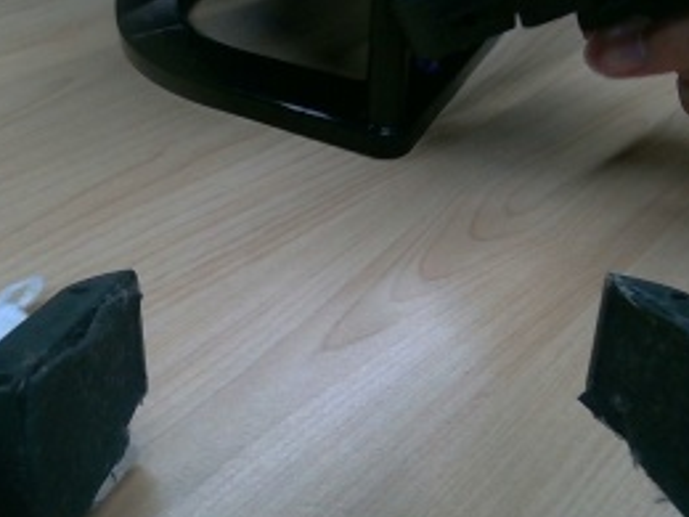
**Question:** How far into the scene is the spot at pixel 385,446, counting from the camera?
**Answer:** It's roughly 15.7 centimeters from the lens.

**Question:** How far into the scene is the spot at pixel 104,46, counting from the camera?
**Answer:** It's roughly 32.3 centimeters from the lens.

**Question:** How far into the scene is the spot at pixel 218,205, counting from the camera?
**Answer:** It's roughly 22.6 centimeters from the lens.

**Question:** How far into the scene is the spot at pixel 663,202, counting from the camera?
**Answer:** It's roughly 23.5 centimeters from the lens.

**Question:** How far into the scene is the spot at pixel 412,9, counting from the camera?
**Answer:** It's roughly 20.9 centimeters from the lens.

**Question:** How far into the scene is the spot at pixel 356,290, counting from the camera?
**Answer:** It's roughly 19.7 centimeters from the lens.

